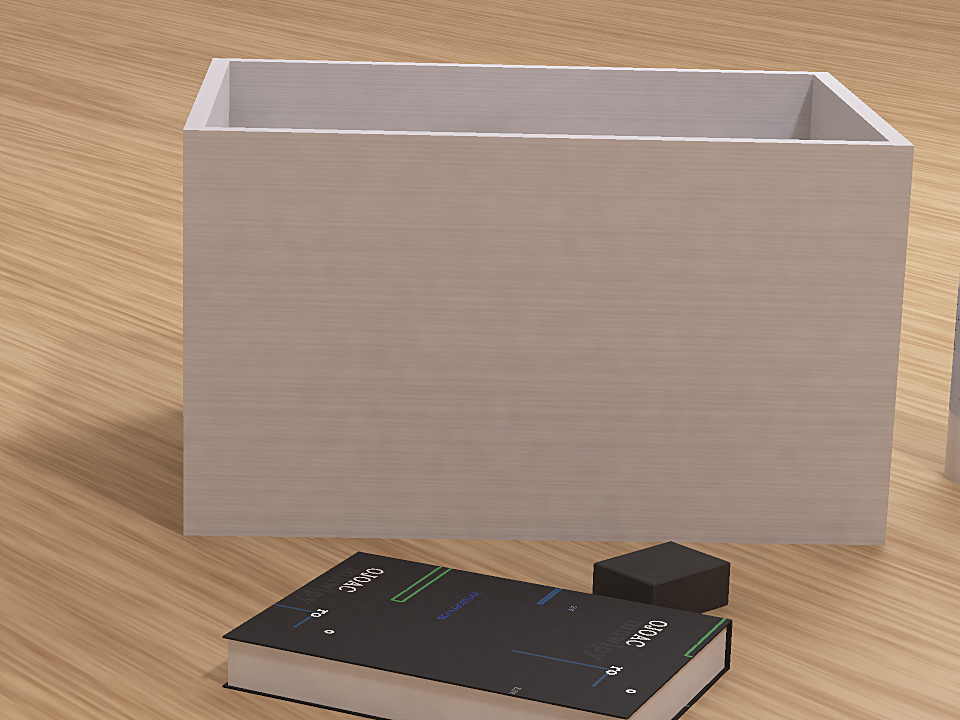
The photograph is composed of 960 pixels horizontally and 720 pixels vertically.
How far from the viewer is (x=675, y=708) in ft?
3.760

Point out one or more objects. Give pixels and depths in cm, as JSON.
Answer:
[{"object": "book", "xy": [473, 648], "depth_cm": 115.4}]

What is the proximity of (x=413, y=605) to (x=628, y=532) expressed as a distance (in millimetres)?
209

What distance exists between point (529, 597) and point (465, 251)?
0.209 m

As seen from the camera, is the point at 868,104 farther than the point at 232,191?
Yes

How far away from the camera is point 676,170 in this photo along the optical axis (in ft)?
4.367

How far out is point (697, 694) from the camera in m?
1.172

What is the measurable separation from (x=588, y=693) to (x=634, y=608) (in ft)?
0.363

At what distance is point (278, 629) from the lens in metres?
1.170

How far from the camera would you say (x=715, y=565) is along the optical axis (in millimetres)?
1278

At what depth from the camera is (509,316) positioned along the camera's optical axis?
1.348 meters

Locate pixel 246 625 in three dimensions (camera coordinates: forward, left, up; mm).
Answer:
(1174, 107, -122)

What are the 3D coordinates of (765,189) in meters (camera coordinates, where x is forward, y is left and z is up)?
(1.336, -0.149, 0.089)

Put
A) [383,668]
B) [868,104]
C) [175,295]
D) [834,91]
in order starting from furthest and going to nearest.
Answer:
[868,104] → [175,295] → [834,91] → [383,668]

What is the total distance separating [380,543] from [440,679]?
257 mm

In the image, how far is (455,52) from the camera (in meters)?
3.202

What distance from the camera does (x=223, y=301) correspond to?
1.339 m

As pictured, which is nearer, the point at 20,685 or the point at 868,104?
the point at 20,685
